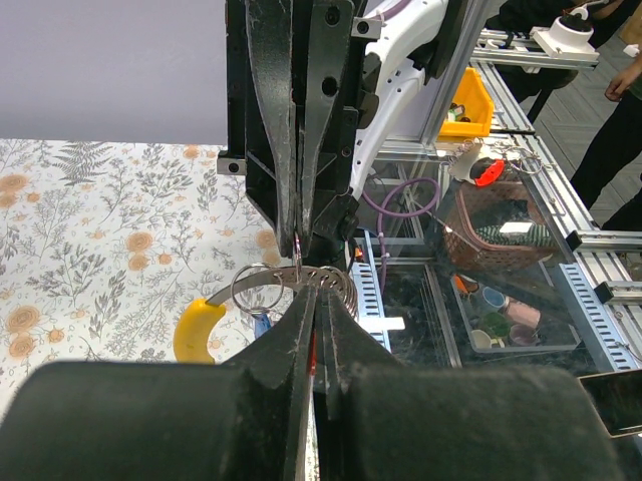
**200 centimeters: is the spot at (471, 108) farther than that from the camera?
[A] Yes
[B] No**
B

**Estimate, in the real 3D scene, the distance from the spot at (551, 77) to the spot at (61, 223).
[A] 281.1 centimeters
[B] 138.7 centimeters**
B

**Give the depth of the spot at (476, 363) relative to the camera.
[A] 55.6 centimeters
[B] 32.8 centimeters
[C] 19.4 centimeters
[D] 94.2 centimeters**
A

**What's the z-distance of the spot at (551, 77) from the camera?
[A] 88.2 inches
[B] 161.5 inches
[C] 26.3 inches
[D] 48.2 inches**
D

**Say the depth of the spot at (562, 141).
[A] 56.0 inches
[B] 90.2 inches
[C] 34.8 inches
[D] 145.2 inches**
B

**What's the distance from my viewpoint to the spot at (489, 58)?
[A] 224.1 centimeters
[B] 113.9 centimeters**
B

